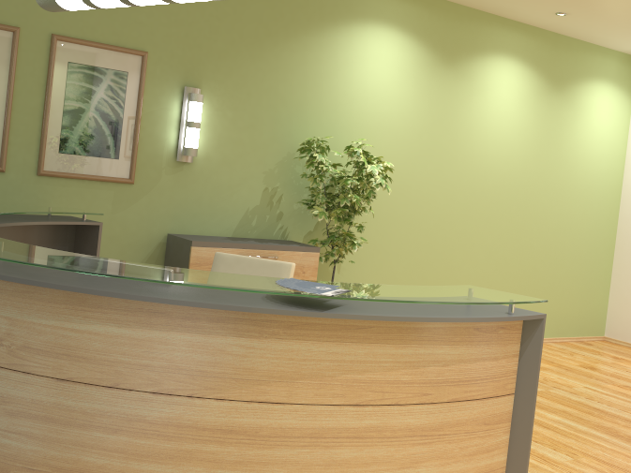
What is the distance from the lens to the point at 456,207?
8135mm

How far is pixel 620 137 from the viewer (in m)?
9.37

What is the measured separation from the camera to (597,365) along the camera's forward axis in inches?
317

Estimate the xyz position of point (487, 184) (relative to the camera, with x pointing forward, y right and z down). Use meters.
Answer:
(8.32, 1.74, -0.52)

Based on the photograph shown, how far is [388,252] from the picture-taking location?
25.4ft

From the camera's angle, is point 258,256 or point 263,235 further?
point 263,235

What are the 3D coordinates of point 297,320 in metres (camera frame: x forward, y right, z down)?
(3.00, -0.06, 0.30)

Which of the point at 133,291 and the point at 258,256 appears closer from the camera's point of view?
the point at 133,291

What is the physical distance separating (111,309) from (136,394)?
313 mm

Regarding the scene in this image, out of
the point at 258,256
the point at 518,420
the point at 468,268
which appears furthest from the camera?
the point at 468,268

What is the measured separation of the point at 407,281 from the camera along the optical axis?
7.91 m

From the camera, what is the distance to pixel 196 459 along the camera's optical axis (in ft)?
9.87

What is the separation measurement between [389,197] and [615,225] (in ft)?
11.1

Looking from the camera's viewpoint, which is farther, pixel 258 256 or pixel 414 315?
pixel 258 256

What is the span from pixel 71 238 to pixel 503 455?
3.52 metres

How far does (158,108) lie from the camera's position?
6395 millimetres

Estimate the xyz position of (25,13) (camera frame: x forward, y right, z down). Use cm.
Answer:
(581, -198, -154)

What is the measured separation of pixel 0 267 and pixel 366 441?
152cm

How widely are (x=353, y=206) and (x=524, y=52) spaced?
9.39ft

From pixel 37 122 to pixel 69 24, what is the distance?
0.73 m

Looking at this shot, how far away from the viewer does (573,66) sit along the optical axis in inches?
347

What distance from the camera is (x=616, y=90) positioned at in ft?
30.3

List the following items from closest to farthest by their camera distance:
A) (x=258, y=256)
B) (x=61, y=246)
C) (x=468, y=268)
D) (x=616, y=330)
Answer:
(x=61, y=246), (x=258, y=256), (x=468, y=268), (x=616, y=330)
